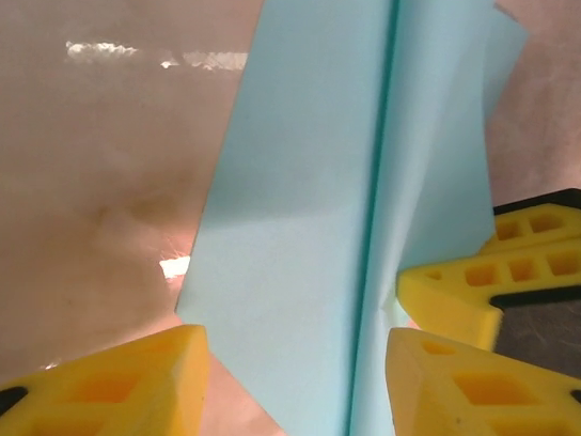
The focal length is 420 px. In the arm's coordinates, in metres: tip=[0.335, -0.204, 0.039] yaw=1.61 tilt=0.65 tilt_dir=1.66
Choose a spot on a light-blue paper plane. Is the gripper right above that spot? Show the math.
Light-blue paper plane: at (351, 178)
Going straight down, the gripper lands at: (241, 291)
Error right in the picture ≈ 0.036 m
Error up in the picture ≈ 0.024 m
Picture right, in the arm's axes = (cos(yaw), sin(yaw)) = (cos(1.61), sin(1.61)) = (-0.039, 0.999)
Picture up, in the arm's axes = (-sin(yaw), cos(yaw)) = (-0.999, -0.039)
Move = error right × picture right + error up × picture up = 0.036 × (-0.039, 0.999) + 0.024 × (-0.999, -0.039) = (-0.025, 0.035) m
New position = tip + move = (0.335, -0.204) + (-0.025, 0.035) = (0.310, -0.169) m
Length of the move = √((-0.025)² + 0.035²) = 0.043 m
Lined up (within 0.02 m)? 0.043 ≥ 0.02, so no
